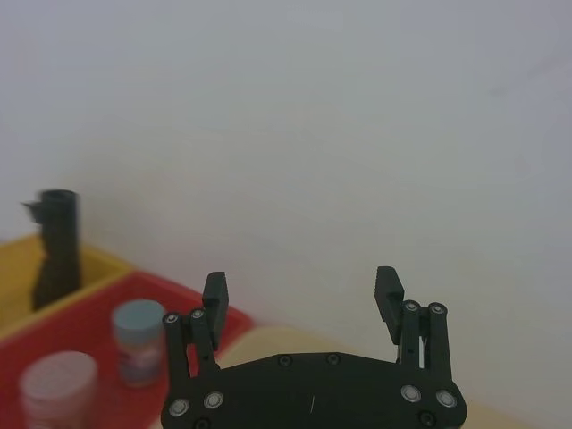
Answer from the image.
Input: How far back from the lens is the surface at 45,317? Answer in a sentence.
Output: I'd say 349 mm.
Input: Where along the depth axis is the garbage bag located at 58,246, counting from the camera? Tell me briefly.
Output: Roughly 406 mm from the viewpoint.
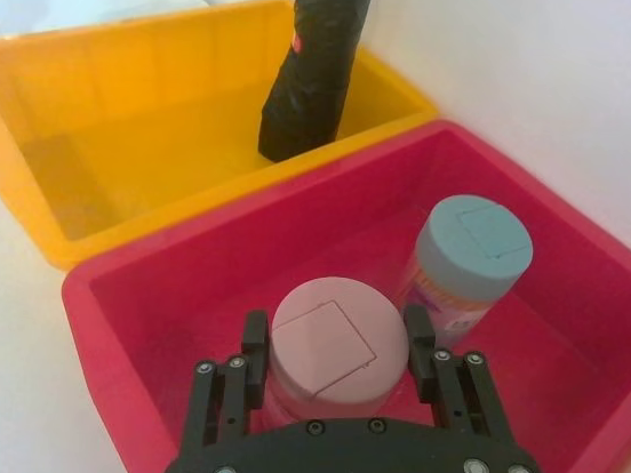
Input: How far back from the lens is the blue-lidded jar located at 471,242? Answer in a sentence.
Output: I'd say 192 mm.
Input: Where along the depth axis is the surface at 596,272, counting from the camera? Tell me briefly.
Output: Roughly 230 mm from the viewpoint.
